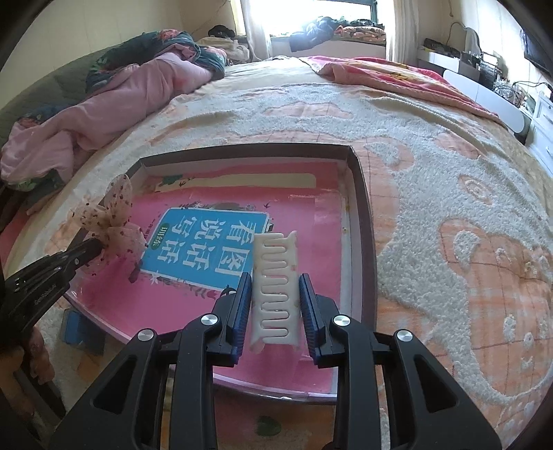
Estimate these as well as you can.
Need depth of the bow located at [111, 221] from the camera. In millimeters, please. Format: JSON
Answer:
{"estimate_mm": 169}
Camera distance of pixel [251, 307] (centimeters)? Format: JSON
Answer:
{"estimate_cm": 10.4}
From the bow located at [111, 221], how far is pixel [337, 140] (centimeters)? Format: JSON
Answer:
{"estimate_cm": 31.6}
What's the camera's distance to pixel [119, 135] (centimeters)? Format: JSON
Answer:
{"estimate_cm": 53.8}
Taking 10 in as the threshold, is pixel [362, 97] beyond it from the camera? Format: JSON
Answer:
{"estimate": true}
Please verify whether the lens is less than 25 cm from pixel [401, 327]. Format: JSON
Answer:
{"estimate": true}
